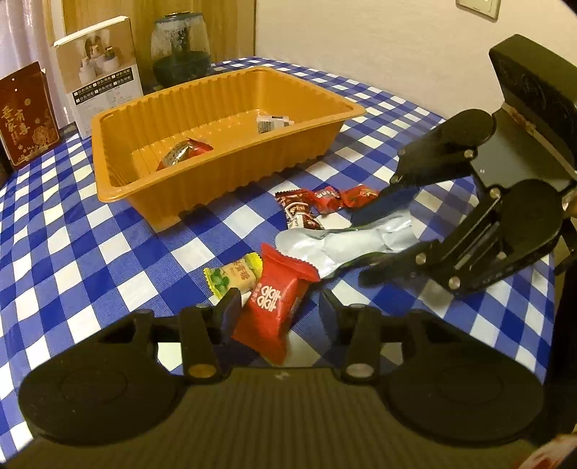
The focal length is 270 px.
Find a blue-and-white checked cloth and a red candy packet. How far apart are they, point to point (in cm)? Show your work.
Blue-and-white checked cloth: at (81, 261), depth ≈ 19.2 cm
Red candy packet: at (263, 324), depth ≈ 14.8 cm
Difference in the image plane ≈ 17.2 cm
Depth difference = 19.2 - 14.8 = 4.4 cm
Straight-line distance = √(difference in the image plane² + depth difference²) = √(17.2² + 4.4²) = 17.8 cm
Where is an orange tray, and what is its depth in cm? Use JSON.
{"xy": [217, 109], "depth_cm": 35.9}
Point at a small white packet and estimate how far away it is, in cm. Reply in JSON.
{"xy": [327, 249], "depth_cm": 19.0}
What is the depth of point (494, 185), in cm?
12.7
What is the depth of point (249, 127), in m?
0.354
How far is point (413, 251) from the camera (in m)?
0.153
